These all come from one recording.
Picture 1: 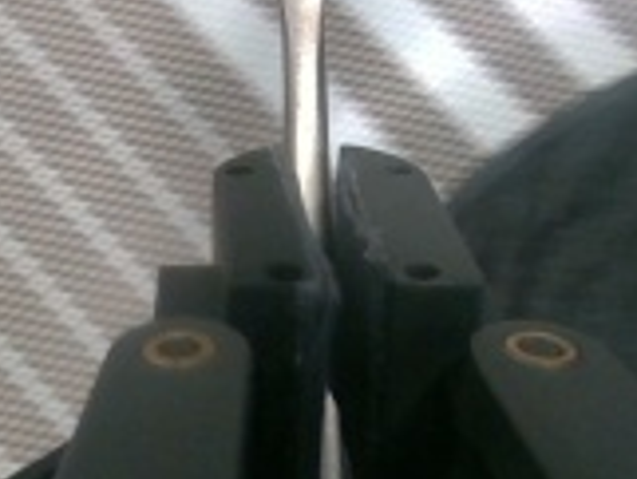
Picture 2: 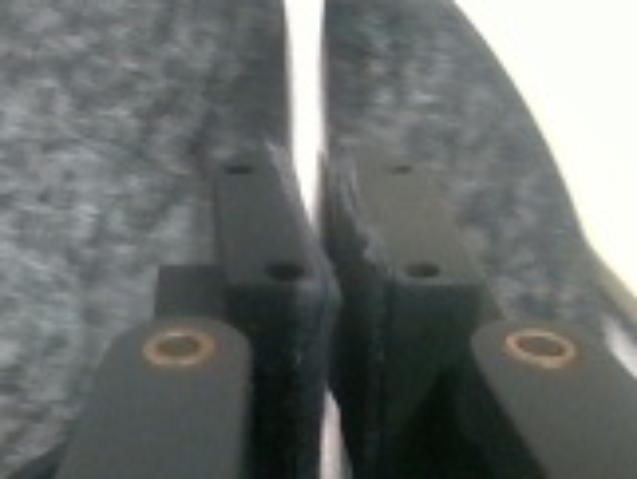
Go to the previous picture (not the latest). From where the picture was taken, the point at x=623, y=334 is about 139 mm away.
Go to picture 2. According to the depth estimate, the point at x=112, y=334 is 143 mm from the camera.
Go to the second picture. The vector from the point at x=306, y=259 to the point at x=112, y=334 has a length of 63 mm.
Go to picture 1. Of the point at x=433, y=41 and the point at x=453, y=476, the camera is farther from the point at x=433, y=41.
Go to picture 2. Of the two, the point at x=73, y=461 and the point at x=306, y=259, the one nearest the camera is the point at x=73, y=461.
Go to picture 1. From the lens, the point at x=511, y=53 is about 159 mm away.
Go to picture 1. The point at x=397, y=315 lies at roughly 85 mm from the camera.
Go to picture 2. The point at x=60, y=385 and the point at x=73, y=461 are 81 mm apart.
